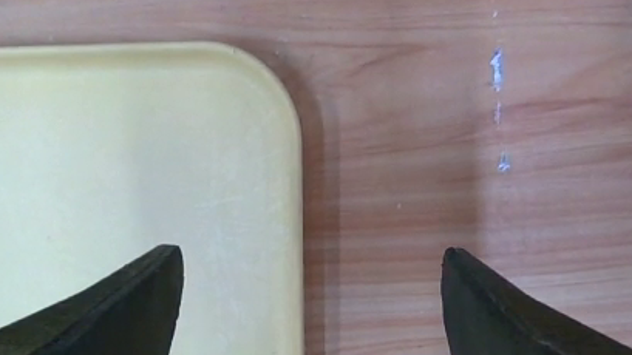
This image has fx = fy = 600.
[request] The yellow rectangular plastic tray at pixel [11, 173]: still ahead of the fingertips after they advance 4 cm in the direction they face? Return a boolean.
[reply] true
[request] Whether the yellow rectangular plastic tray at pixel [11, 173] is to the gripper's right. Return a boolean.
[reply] false
